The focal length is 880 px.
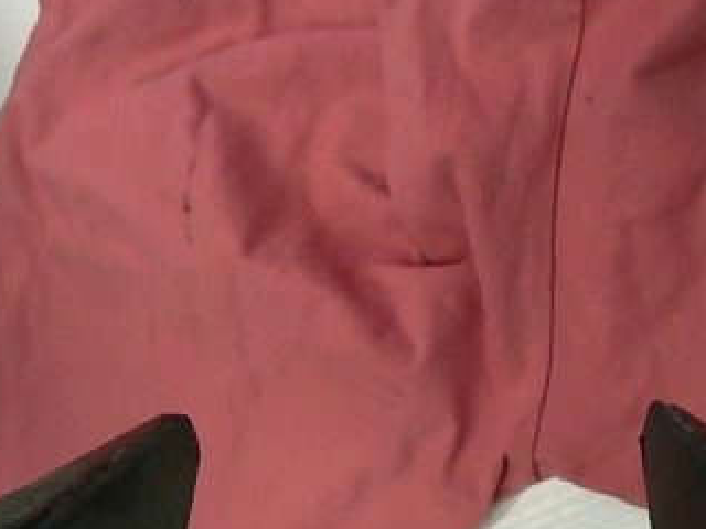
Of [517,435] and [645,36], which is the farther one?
[517,435]

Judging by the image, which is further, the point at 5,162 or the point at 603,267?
the point at 5,162

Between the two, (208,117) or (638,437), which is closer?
(638,437)

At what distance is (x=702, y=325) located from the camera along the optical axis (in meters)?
0.285

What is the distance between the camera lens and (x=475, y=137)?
12.44 inches

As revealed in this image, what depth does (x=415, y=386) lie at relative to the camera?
13.68 inches

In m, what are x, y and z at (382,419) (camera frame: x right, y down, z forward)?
(0.013, 0.065, 0.360)

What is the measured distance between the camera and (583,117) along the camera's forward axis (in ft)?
0.973

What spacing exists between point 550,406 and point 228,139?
0.173 meters

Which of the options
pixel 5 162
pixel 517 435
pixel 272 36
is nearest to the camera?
pixel 517 435

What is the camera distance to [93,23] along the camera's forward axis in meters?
0.417

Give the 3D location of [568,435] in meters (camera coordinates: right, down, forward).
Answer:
(0.079, 0.063, 0.312)

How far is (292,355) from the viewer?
38.0 centimetres

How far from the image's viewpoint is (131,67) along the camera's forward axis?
1.328ft

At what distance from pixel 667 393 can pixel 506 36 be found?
136 millimetres

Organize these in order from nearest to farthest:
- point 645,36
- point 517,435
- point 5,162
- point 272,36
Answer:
1. point 645,36
2. point 517,435
3. point 272,36
4. point 5,162

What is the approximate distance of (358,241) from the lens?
0.356 meters

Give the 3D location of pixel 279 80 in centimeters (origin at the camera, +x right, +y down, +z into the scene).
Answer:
(-3.0, -7.6, 37.2)

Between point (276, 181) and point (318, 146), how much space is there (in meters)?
0.023

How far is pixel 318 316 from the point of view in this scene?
0.357m

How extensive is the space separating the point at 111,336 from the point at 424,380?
0.607ft

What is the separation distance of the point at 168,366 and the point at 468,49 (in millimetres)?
214

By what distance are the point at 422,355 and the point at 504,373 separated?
35 mm
